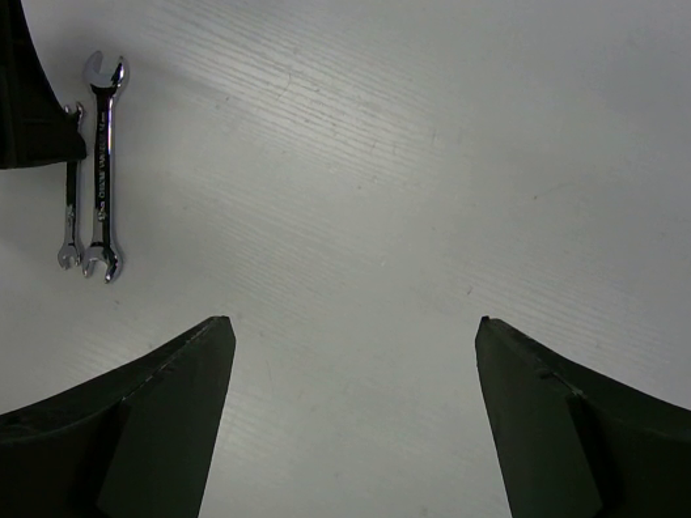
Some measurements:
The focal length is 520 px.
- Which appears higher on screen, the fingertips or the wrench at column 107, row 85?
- the wrench at column 107, row 85
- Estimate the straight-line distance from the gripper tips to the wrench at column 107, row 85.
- 10.8 inches
